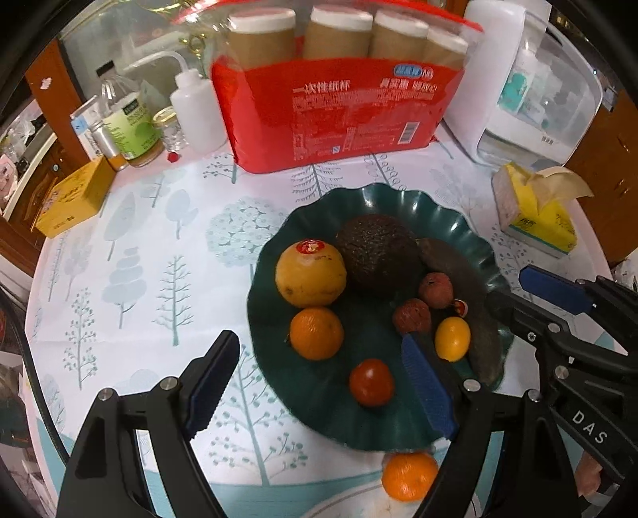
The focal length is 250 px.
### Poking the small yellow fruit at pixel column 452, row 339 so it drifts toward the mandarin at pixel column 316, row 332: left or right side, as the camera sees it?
right

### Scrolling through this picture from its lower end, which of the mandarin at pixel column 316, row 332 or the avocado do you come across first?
the mandarin

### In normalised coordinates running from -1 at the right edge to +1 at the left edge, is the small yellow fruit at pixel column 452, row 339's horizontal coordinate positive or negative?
negative

